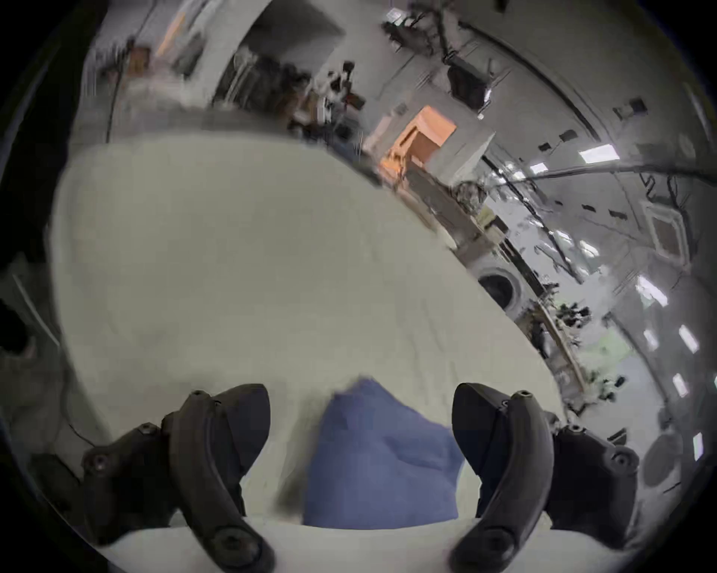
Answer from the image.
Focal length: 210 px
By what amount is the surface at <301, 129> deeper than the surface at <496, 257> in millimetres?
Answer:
1366
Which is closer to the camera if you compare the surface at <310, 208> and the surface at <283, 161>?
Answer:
surface at <310, 208>
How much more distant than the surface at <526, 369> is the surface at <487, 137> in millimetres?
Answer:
3554
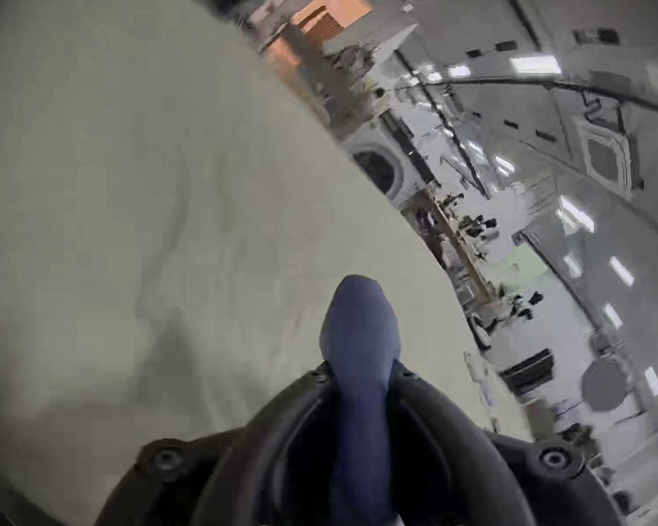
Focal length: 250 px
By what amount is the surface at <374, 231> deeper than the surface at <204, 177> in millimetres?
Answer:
425
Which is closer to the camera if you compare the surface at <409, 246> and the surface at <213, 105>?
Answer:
surface at <213, 105>
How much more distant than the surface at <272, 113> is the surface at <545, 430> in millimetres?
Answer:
1331
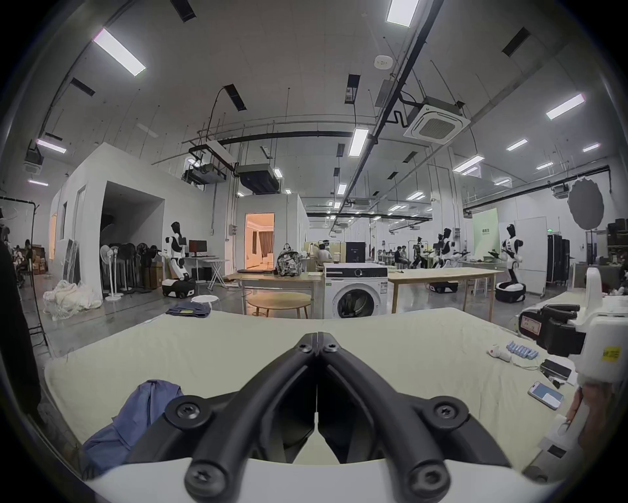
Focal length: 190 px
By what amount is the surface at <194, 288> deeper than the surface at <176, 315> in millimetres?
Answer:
2450
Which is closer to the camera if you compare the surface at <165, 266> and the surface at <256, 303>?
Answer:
surface at <256, 303>
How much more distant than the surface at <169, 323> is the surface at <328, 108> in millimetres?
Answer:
3764
